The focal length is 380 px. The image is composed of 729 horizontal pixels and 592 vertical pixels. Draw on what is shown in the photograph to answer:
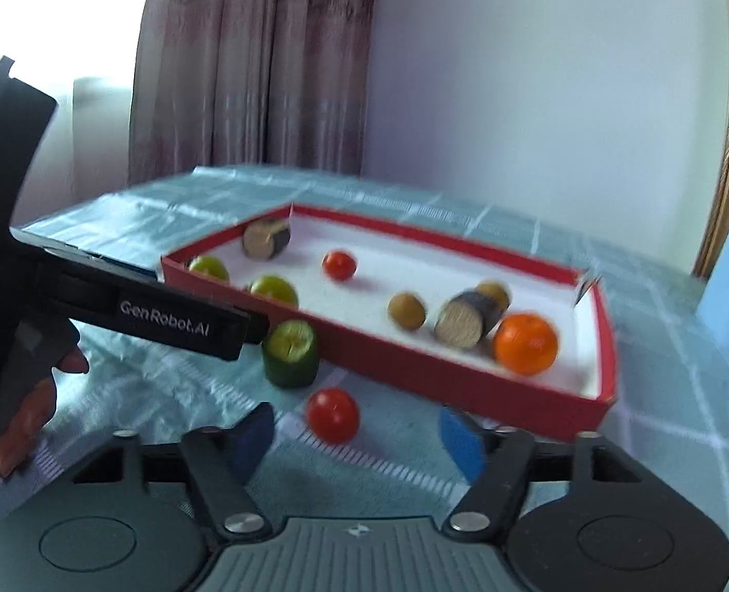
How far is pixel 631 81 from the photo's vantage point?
2.447 ft

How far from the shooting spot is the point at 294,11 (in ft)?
3.039

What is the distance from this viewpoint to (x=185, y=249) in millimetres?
287

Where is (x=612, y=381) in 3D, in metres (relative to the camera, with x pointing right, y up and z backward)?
(0.140, -0.046, -0.180)

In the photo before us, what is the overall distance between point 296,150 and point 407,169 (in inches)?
16.21

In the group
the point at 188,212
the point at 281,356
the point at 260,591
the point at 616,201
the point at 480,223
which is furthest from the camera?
the point at 616,201

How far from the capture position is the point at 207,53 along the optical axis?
0.844 metres

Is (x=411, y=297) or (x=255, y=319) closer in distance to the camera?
(x=255, y=319)

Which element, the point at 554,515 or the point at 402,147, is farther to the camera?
the point at 402,147

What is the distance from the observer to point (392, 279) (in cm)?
33.6

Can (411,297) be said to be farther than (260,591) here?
Yes

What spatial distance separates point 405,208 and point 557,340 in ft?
1.251

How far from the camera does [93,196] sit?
2.800 feet

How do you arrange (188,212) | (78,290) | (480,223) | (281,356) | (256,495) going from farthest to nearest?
(480,223), (188,212), (281,356), (256,495), (78,290)

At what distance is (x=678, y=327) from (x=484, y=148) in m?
0.950

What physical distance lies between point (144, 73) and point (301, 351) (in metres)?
0.967

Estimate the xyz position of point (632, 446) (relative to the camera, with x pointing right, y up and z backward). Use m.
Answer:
(0.162, -0.087, -0.176)

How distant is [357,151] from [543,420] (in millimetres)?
1412

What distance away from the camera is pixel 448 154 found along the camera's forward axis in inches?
47.89

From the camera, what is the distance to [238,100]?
94.5 centimetres

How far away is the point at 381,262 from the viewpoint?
36.4cm

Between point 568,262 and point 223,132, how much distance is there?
0.943m

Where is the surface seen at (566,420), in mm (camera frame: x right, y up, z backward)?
(107, -64, -174)
